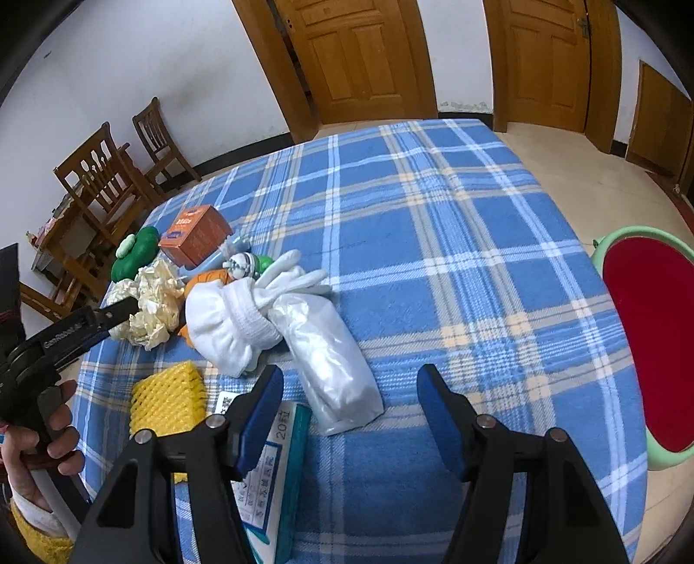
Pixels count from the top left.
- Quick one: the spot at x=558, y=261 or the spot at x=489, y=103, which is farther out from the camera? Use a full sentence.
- Depth comparison of the spot at x=489, y=103 and the spot at x=558, y=261: the farther is the spot at x=489, y=103.
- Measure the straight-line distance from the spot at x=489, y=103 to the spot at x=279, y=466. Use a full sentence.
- As the crow flies, the spot at x=489, y=103 to the spot at x=279, y=466 is 71.7 in.
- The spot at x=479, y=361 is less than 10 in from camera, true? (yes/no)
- yes
